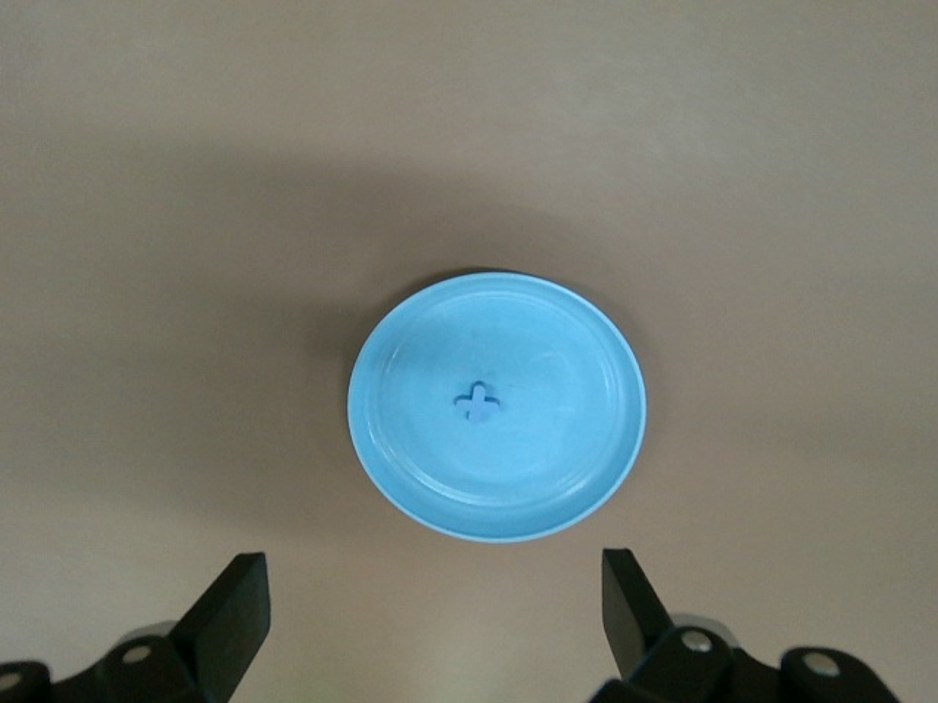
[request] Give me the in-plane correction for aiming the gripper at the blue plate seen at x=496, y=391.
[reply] 29 mm right, then 8 mm up
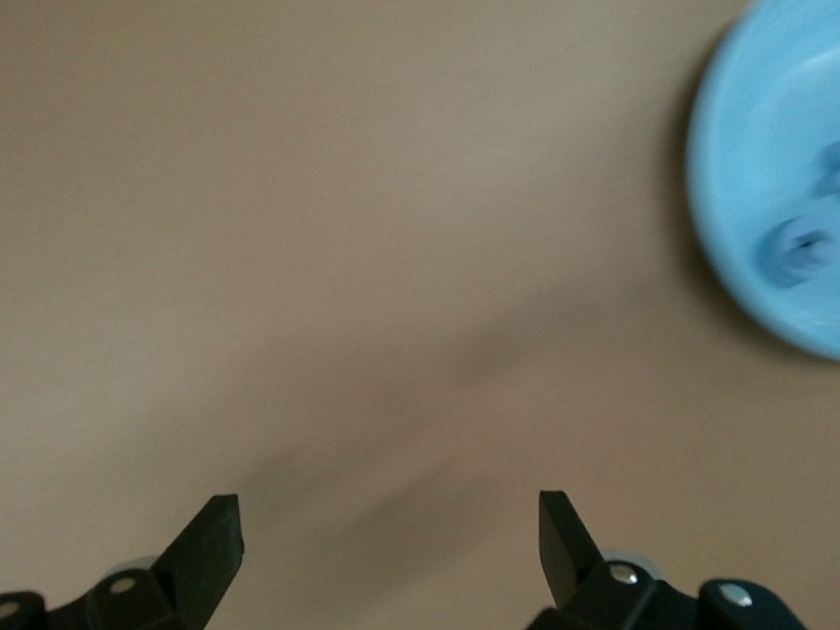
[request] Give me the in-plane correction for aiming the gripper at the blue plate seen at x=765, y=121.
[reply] 180 mm right, then 145 mm up
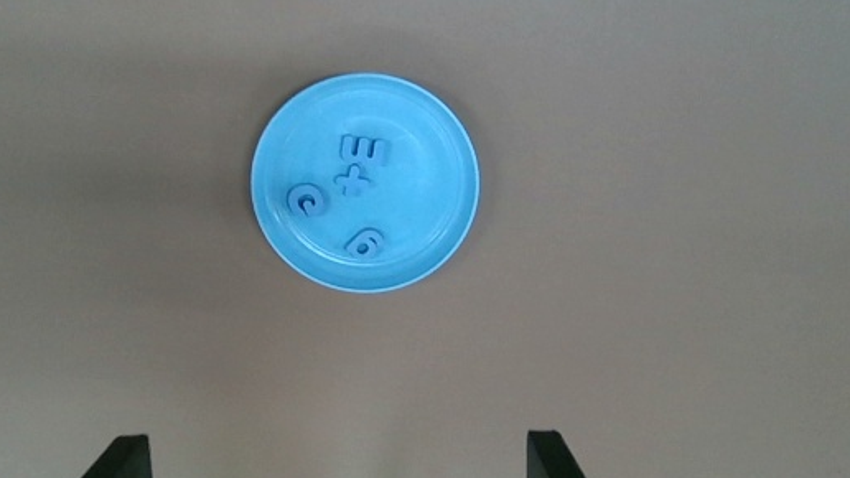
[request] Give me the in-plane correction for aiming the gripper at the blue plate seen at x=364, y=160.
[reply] 1 mm right, then 58 mm up
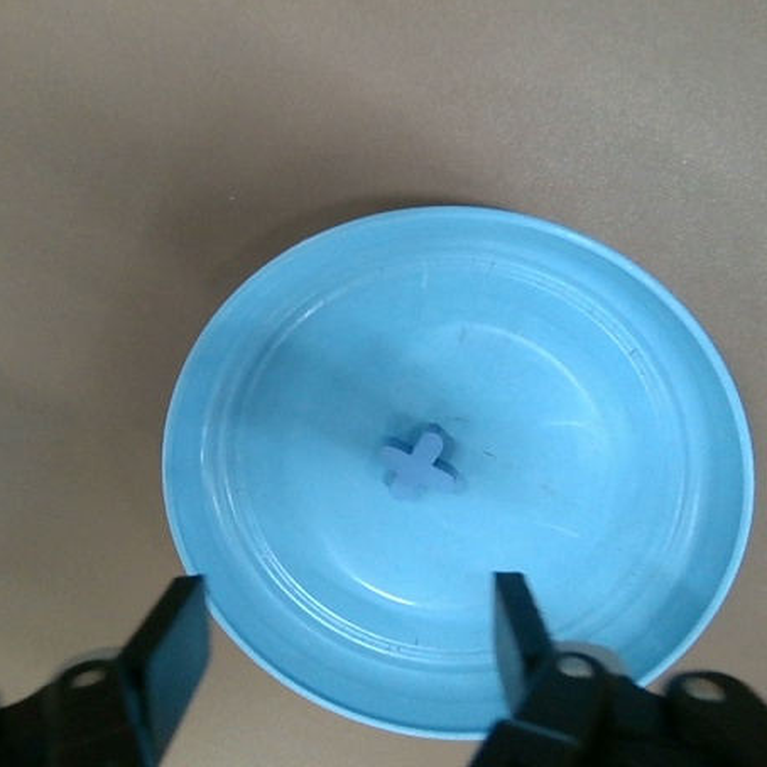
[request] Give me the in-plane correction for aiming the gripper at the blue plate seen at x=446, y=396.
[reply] 30 mm right, then 41 mm up
